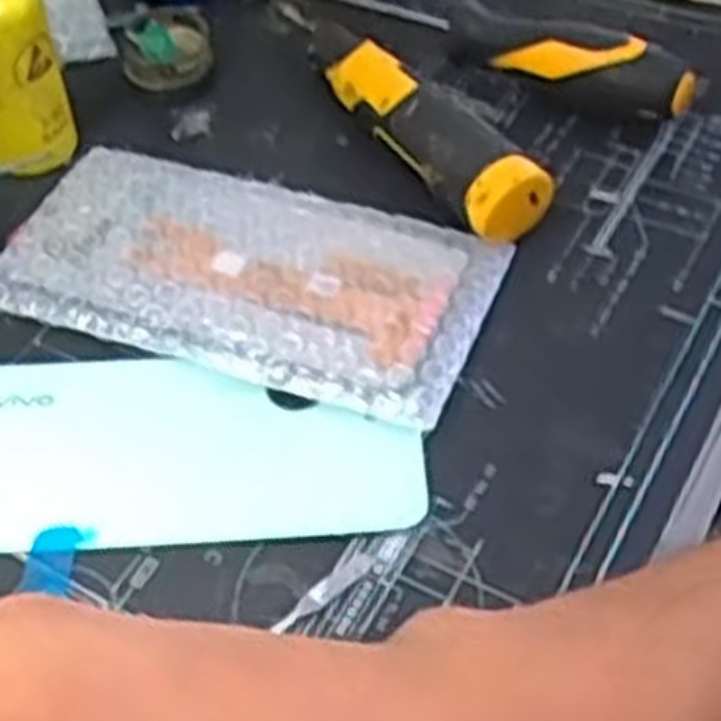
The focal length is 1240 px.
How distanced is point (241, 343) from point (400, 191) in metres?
0.090

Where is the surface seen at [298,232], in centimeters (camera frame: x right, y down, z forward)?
(-2.2, -4.6, 44.6)

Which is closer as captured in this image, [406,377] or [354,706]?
[354,706]

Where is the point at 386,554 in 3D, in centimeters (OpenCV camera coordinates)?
(0.7, 5.7, 37.3)

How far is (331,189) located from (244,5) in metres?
0.129

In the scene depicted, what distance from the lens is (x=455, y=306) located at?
42.1 cm

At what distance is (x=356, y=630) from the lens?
14.11 inches

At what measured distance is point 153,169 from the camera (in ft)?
1.543

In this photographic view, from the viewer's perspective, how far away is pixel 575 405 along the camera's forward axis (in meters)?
0.406

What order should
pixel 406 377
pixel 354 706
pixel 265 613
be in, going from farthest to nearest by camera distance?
1. pixel 406 377
2. pixel 265 613
3. pixel 354 706

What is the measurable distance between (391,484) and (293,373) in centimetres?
4.9

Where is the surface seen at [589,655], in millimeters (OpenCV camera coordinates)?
(41, 54, 235)

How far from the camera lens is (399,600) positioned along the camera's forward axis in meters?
0.365

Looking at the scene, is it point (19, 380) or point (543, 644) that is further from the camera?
point (19, 380)

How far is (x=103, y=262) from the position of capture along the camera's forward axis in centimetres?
43.8

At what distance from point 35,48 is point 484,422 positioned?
211 mm

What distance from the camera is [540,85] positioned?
49.4 cm

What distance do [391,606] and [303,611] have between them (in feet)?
0.084

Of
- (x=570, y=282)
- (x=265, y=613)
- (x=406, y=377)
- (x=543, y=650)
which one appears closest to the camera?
(x=543, y=650)

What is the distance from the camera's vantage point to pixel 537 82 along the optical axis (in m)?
0.495

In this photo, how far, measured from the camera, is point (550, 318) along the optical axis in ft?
1.408

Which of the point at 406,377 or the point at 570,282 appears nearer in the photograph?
the point at 406,377

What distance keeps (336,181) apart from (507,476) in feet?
0.455
